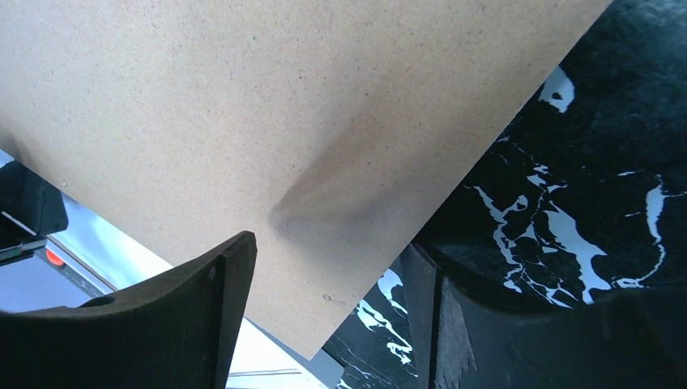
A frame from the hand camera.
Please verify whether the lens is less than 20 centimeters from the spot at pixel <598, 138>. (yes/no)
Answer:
yes
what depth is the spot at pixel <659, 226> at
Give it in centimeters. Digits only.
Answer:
9.9
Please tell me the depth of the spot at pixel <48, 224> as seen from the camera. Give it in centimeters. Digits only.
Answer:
28.5
